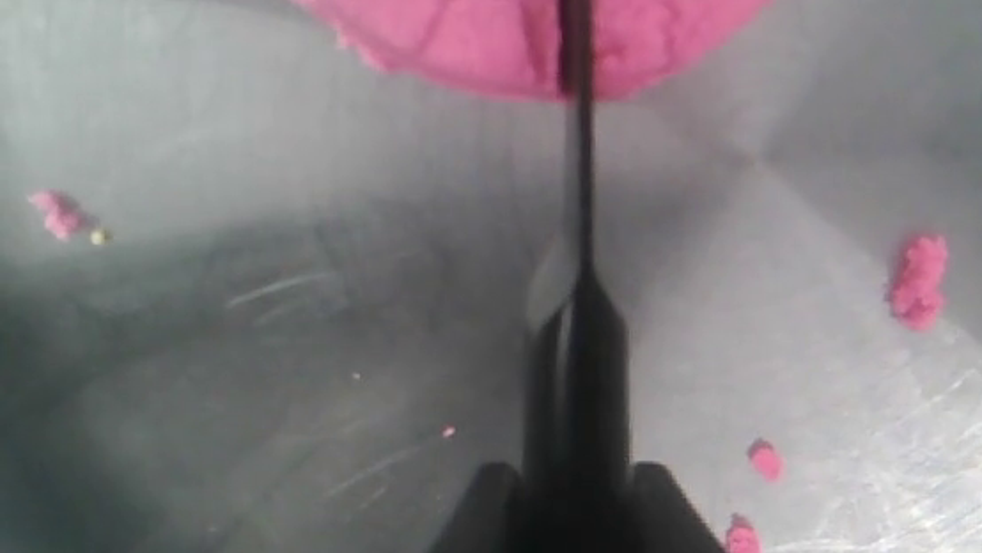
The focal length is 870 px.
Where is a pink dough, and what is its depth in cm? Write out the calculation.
Location: (915, 296)
Edges: (914, 328), (922, 236)
Size in pixels = sqrt((922 - 914)^2 + (328 - 236)^2) = 92 px
Real size ≈ 1.5 cm
Depth = focal length * real size / size in pixels = 870 * 1.5 / 92 = 14.2 cm
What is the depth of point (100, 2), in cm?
10.7
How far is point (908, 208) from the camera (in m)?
0.132
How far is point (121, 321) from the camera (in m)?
0.123
